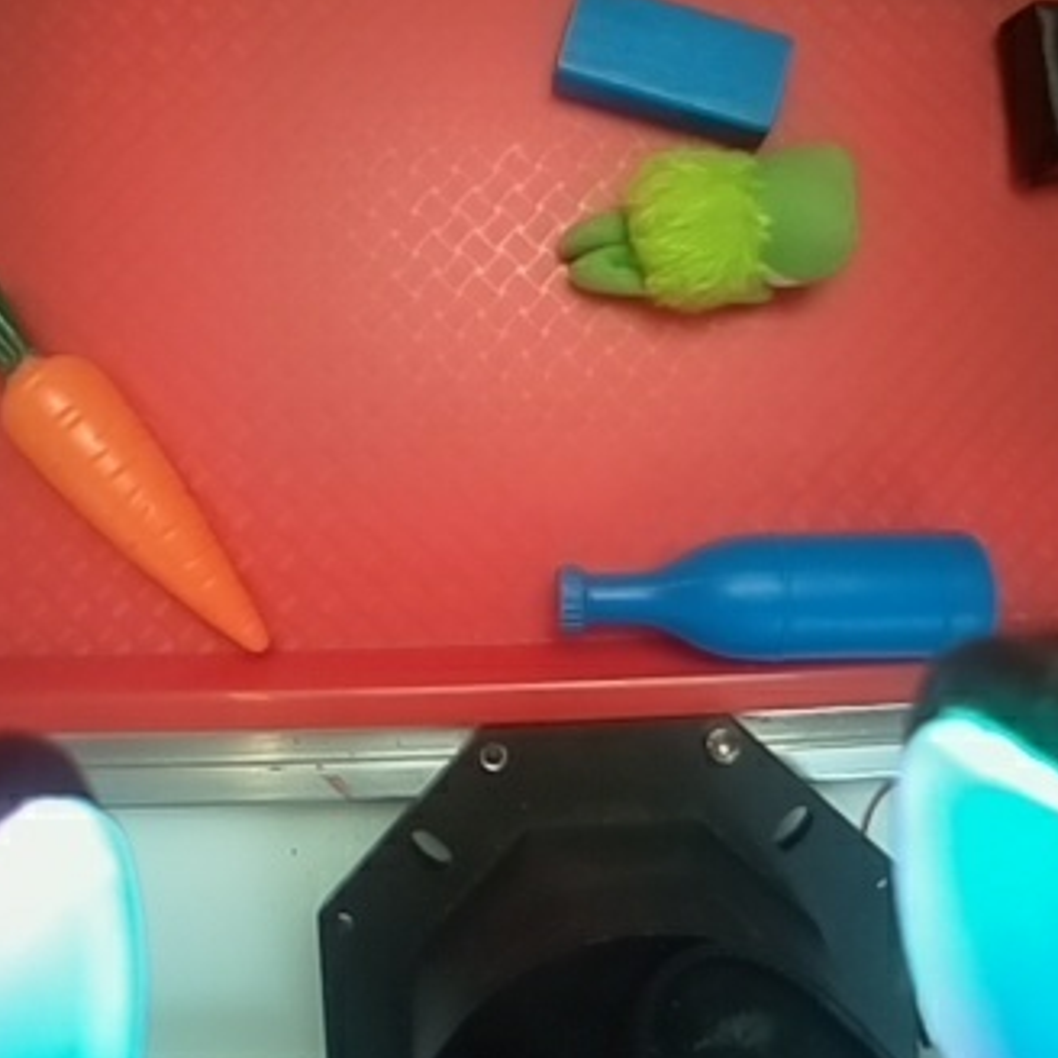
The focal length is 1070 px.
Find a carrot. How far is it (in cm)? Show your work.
Pixel: (114, 469)
Edges: (66, 498), (143, 426)
Size in pixels = sqrt((143 - 66)^2 + (498 - 426)^2) = 105 px
Actual size ≈ 3.0 cm
Depth = focal length * actual size / size in pixels = 1070 * 3.0 / 105 = 30.6 cm
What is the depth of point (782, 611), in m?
0.28
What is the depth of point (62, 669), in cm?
29.9
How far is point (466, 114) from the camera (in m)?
0.32
